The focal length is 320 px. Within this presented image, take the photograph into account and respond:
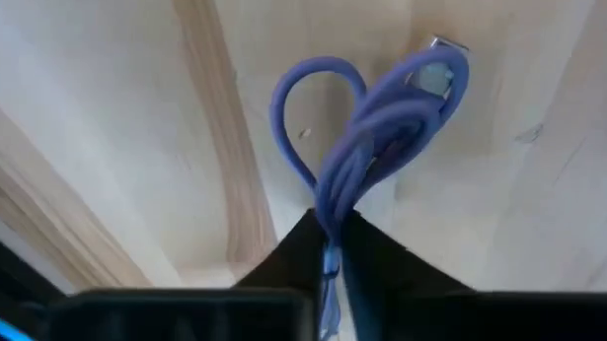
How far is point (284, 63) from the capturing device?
7.3 centimetres

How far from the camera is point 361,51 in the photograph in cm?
7.2

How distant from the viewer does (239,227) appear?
107 millimetres

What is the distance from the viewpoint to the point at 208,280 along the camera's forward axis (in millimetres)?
127

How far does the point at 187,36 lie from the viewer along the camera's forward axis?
0.224 ft

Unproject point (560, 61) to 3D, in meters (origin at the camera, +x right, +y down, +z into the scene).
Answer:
(0.061, -0.026, 0.075)

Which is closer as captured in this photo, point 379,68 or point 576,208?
point 379,68

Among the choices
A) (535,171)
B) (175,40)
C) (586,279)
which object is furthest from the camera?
(586,279)

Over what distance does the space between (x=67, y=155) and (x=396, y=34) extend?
0.292ft

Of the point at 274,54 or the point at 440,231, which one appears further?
the point at 440,231

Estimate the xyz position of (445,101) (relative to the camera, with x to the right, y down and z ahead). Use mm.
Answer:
(35, -17, 79)

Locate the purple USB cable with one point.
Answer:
(382, 123)

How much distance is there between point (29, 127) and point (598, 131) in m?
0.15

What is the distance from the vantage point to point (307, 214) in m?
0.10

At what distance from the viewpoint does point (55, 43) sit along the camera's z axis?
6.8 cm

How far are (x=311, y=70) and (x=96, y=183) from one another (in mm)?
70

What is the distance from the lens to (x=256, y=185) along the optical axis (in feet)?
0.31

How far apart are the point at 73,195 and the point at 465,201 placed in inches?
4.82
